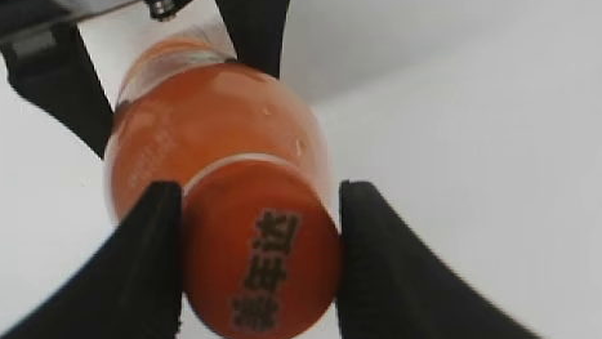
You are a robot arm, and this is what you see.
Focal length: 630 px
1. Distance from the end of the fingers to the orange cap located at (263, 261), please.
roughly 0.5 inches
